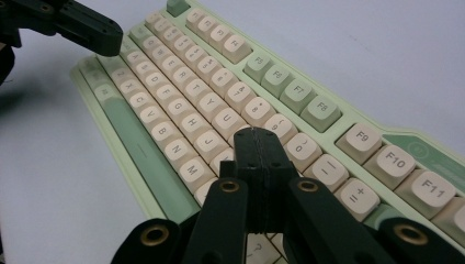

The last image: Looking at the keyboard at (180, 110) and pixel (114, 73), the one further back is pixel (114, 73).
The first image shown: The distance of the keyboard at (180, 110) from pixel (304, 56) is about 0.128 meters.
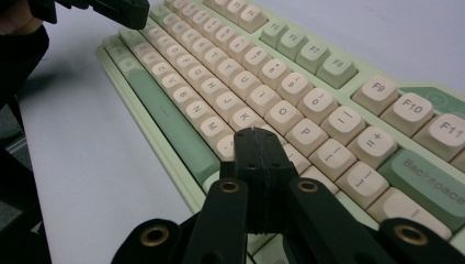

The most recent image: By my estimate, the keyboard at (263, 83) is 0.164 meters from the camera.
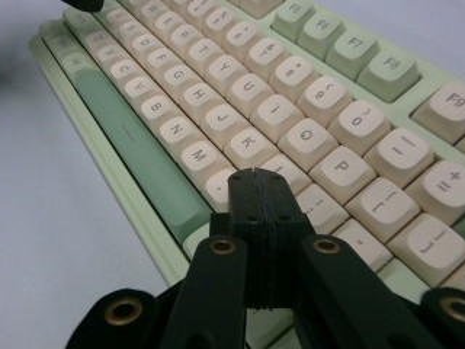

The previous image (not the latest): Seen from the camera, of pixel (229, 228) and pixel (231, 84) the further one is pixel (231, 84).
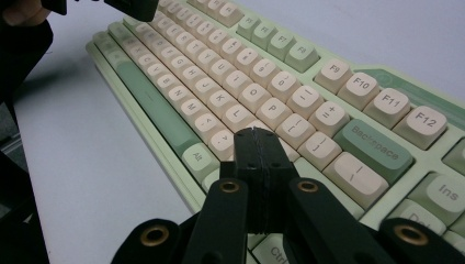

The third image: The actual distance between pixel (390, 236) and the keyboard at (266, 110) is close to 0.069 meters.
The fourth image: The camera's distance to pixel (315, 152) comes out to 0.132 meters.
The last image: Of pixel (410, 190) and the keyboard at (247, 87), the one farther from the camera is the keyboard at (247, 87).
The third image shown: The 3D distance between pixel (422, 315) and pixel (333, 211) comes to 0.057 meters.
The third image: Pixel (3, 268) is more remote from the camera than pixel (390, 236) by 0.049 meters.
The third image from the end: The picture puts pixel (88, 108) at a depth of 0.228 meters.
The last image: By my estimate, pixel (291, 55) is 0.168 meters from the camera.
